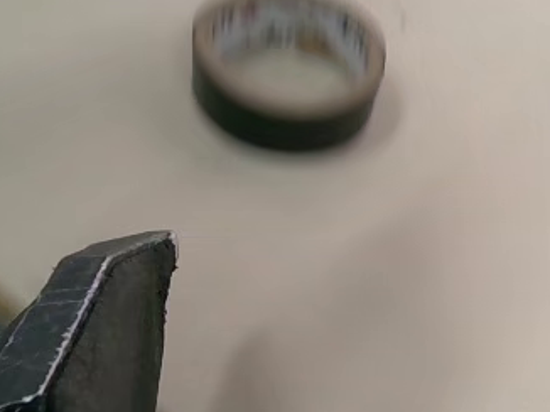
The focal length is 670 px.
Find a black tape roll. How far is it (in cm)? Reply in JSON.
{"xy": [275, 14], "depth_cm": 18.8}
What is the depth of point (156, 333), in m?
0.09
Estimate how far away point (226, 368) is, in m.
0.13
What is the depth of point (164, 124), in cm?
17.5
